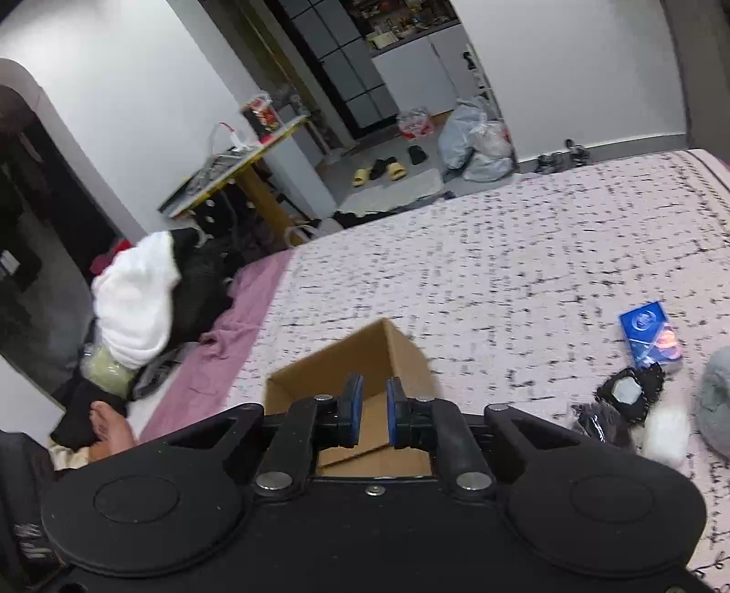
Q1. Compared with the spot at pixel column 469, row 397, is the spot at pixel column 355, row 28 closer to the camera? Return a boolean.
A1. False

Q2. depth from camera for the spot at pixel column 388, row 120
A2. About 295.3 cm.

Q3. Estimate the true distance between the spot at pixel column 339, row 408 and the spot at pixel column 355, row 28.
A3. About 331.0 cm.

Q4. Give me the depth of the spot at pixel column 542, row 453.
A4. About 6.0 cm.

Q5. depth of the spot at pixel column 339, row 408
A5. About 9.7 cm.

